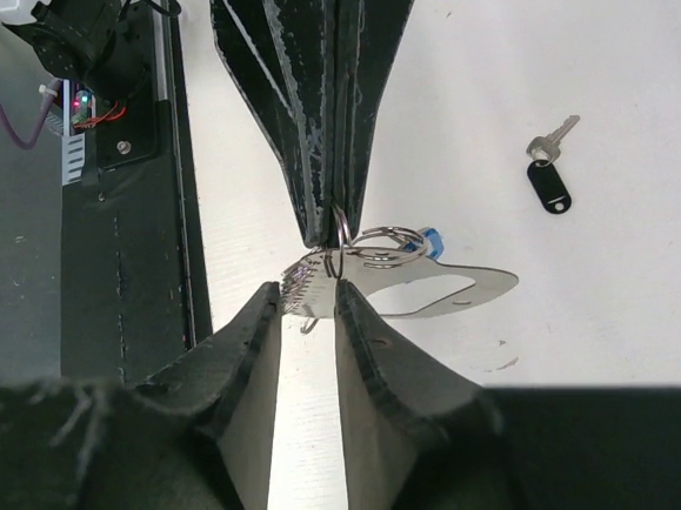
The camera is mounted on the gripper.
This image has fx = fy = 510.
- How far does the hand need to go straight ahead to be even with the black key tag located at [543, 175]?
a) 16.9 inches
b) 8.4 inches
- b
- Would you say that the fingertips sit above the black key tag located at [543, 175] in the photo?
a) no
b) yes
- a
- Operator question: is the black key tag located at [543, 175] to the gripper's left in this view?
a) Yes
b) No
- b
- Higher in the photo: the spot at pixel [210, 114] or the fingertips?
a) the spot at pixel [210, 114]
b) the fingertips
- a
